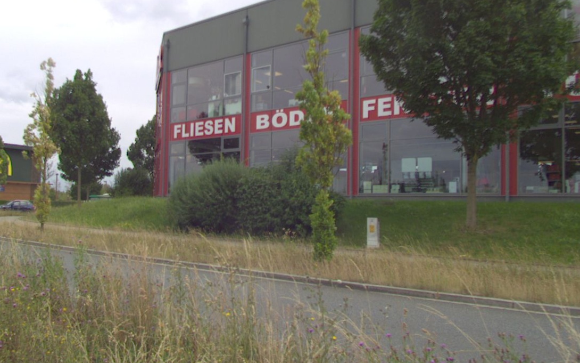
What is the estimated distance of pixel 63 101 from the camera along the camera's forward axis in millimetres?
29104

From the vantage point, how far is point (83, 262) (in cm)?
1135

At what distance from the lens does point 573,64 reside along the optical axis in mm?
16935

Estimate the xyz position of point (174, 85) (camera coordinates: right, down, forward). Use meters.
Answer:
(-7.46, -6.08, 33.61)

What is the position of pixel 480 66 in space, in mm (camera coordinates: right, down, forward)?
(5075, -3029, 15614)

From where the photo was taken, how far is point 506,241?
1611 centimetres

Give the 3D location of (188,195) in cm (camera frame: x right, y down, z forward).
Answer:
(-390, 54, 1995)

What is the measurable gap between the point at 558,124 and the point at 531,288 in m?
14.9

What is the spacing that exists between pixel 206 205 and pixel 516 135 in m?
10.7

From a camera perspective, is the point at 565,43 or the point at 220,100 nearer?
the point at 565,43

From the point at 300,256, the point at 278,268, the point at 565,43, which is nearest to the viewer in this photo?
the point at 278,268

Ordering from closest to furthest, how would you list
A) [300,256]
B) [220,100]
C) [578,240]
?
[300,256] → [578,240] → [220,100]

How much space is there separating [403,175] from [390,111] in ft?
15.4

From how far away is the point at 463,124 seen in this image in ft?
53.6

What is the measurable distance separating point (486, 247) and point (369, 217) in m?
5.01

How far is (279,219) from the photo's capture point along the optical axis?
59.9 feet

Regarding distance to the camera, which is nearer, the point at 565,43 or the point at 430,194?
the point at 565,43

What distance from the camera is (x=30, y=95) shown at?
1727 cm

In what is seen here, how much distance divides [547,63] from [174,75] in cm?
2449

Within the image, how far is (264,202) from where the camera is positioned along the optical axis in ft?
61.5

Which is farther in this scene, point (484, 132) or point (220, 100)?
point (220, 100)

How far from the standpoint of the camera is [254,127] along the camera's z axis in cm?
2978

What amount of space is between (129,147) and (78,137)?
807 inches
